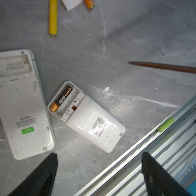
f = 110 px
Input: If I'm looking through this camera, how far away is the longer remote at (19, 105)? A rough figure will do.
Output: Approximately 6 inches
Input: Which lies at the greater depth: the shorter white remote control at (92, 123) or the spot at (185, 36)?
Output: The spot at (185, 36)
Input: Depth of the spot at (24, 88) from the viewer? A rough figure will do.
Output: Approximately 6 inches
Input: How much distance separates the camera from the spot at (71, 147)? A rough figure will do.
Output: Approximately 7 inches
Input: Say the depth of the spot at (107, 82). A rough figure will do.
Output: Approximately 8 inches
